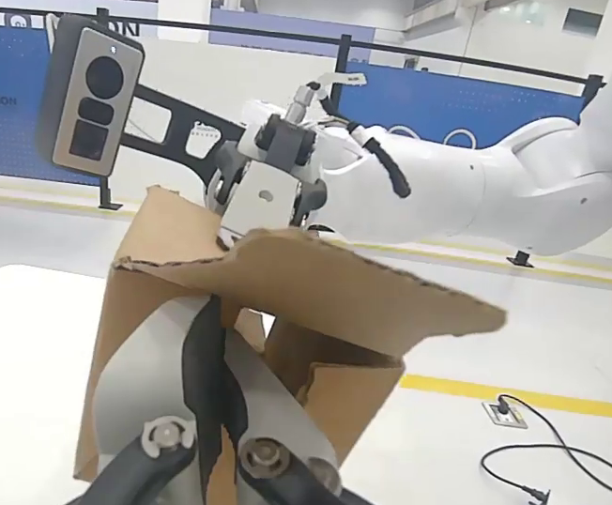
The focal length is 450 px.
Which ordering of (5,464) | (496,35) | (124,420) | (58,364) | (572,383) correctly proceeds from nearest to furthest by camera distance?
(124,420), (5,464), (58,364), (572,383), (496,35)

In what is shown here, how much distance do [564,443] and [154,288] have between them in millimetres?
1812

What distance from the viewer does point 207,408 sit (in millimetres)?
102

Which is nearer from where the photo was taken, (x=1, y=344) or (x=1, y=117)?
(x=1, y=344)

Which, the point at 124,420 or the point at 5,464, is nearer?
the point at 124,420

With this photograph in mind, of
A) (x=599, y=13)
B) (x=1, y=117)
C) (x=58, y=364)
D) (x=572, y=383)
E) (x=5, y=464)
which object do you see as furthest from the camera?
(x=599, y=13)

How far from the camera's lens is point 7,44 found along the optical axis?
106.74 inches

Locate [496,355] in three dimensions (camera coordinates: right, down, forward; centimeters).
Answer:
(83.1, 45.3, 207.7)

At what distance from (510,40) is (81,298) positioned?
6.32 metres

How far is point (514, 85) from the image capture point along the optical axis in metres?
2.96

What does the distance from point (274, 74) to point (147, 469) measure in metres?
3.01

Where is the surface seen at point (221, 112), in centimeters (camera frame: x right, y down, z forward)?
(-53.1, -86.8, 292.2)

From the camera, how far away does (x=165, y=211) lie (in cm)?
15.2

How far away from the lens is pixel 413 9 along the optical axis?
6851mm

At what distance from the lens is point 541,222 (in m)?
0.46

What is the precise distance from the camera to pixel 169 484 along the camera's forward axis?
72 millimetres

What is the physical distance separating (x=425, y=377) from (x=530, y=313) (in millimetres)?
1099

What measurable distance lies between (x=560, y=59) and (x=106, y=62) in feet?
20.56

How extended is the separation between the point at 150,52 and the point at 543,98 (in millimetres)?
2314

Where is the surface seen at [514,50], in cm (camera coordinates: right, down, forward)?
(229.2, -221.8, 579.3)

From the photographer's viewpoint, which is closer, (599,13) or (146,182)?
(146,182)

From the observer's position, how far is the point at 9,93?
280.3cm

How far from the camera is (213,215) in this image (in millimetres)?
173
